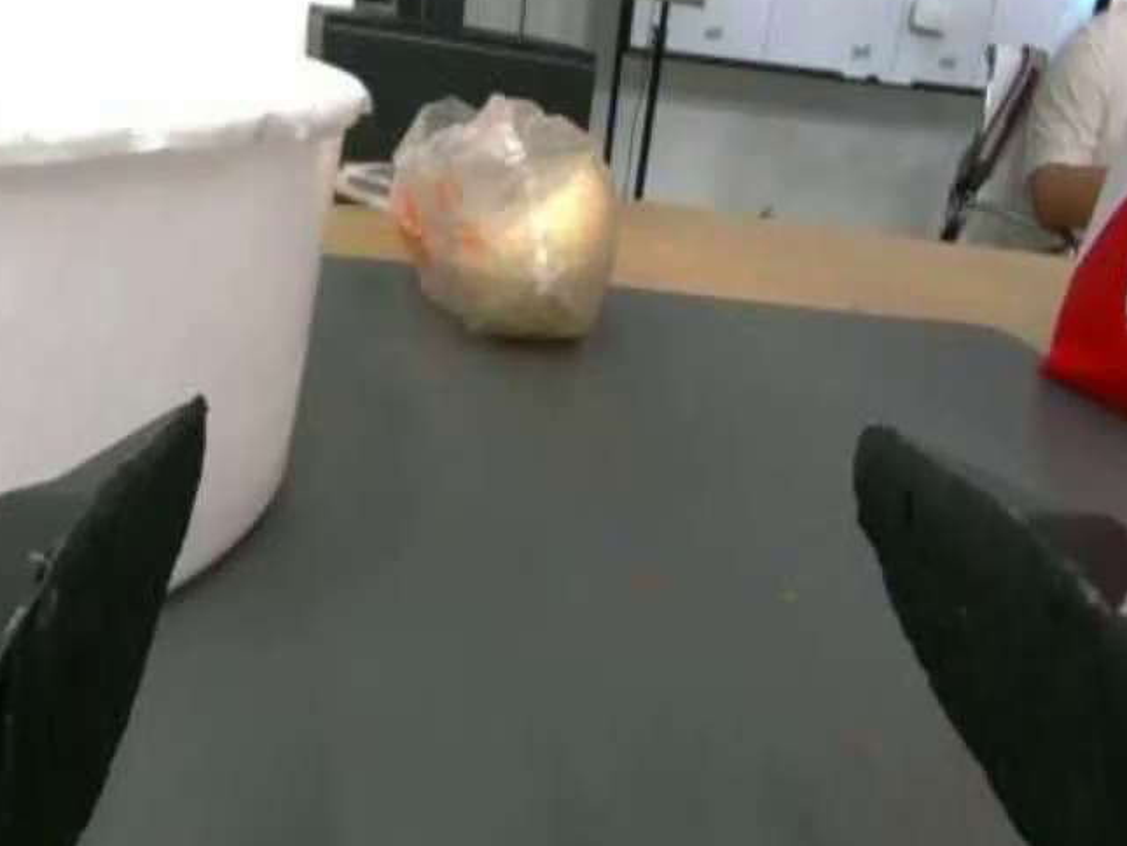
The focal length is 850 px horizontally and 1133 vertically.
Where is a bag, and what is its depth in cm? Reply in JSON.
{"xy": [500, 189], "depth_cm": 36.2}
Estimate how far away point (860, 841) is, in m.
0.171
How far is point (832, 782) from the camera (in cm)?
18.3
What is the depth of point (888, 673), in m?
0.219
